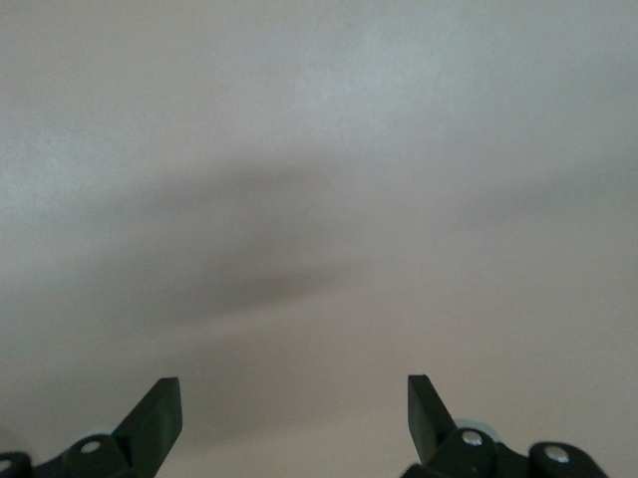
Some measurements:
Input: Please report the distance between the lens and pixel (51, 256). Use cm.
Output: Somewhere near 37.0 centimetres.
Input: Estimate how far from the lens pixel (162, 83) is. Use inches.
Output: Estimated at 12.9 inches.
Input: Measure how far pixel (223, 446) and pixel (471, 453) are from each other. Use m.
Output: About 0.411 metres apart.
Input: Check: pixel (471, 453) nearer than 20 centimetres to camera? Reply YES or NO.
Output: YES
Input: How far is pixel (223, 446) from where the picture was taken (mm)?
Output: About 436 millimetres.
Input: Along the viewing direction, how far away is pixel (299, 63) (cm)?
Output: The camera is 32.4 centimetres from pixel (299, 63).
